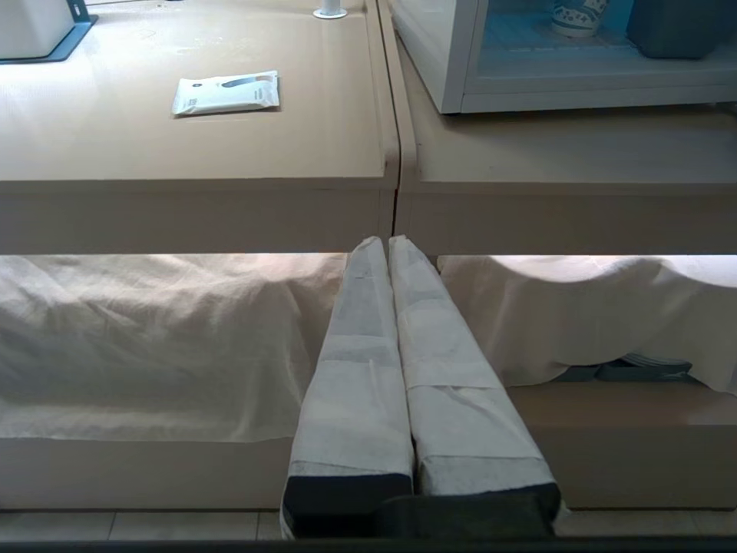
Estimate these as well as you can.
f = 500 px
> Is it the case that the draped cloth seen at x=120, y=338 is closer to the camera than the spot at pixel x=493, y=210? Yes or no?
no
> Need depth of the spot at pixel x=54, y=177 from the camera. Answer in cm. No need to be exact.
about 47 cm
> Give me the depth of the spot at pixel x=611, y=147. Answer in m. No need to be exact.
about 0.54 m
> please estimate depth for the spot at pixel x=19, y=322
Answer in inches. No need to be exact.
about 31 in
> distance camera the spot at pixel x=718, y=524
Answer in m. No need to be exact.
about 1.13 m
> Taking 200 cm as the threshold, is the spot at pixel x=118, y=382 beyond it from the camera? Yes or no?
no
